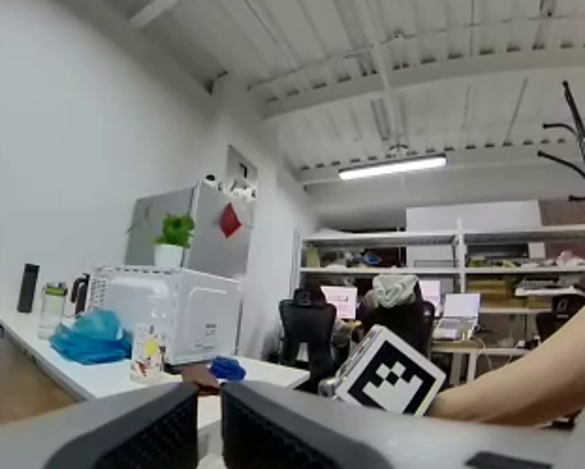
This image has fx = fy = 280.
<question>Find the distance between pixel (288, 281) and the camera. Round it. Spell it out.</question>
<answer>three hundred forty-four centimetres</answer>
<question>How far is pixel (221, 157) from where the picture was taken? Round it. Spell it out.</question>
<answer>two hundred four centimetres</answer>
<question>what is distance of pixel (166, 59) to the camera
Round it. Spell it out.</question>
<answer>one hundred seventy-one centimetres</answer>
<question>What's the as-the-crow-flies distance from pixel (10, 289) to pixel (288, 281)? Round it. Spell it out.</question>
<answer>two hundred ninety centimetres</answer>
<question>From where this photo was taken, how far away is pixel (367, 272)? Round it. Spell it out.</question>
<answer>three hundred thirty-one centimetres</answer>
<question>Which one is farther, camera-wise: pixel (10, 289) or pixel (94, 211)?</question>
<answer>pixel (94, 211)</answer>
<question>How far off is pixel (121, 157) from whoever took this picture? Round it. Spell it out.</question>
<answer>one hundred thirty-six centimetres</answer>
